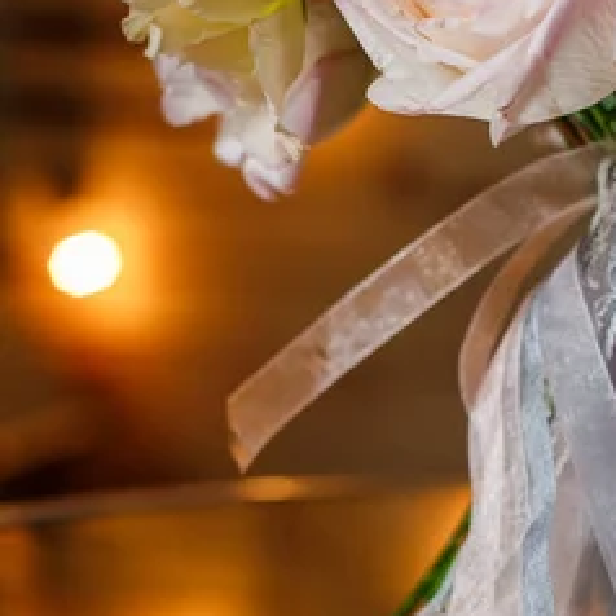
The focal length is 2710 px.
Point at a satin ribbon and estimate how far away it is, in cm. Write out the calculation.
Pixel: (407, 291)
Endpoints: (231, 428), (599, 146)
Size in the image = sqrt((599 - 231)**2 + (428 - 146)**2) = 464 px
Physical size ~ 14.0 cm
Distance from the camera = focal length * physical size / size in the image = 2710 * 14.0 / 464 = 81.8 cm
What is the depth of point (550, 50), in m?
0.639
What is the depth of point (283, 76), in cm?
69.7
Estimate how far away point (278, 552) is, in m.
0.978
